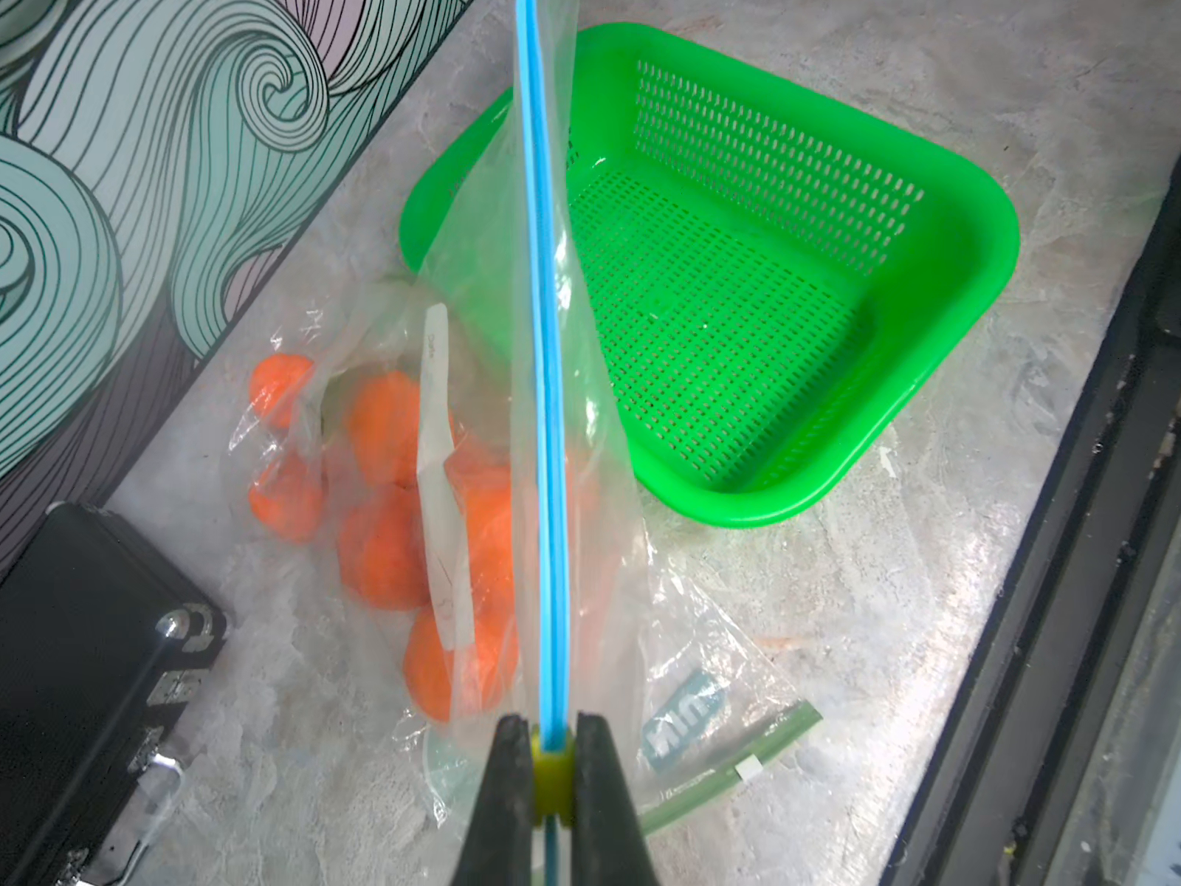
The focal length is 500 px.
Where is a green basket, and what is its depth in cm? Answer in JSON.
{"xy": [798, 247], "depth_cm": 40.1}
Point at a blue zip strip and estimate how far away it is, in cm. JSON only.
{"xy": [556, 736], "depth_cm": 8.5}
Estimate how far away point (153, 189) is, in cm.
48.3
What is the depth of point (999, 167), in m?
0.392
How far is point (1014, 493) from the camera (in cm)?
32.2
